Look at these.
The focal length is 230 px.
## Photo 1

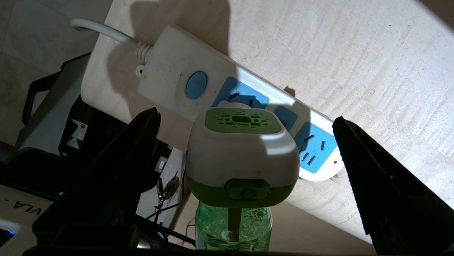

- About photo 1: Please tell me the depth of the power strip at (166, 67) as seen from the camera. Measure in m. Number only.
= 0.158
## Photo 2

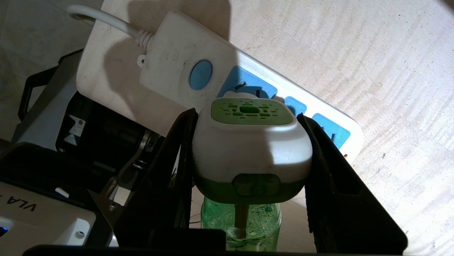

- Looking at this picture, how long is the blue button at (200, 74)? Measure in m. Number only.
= 0.021
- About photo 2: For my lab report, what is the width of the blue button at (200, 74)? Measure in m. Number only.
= 0.014
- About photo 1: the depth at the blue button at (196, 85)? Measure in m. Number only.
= 0.161
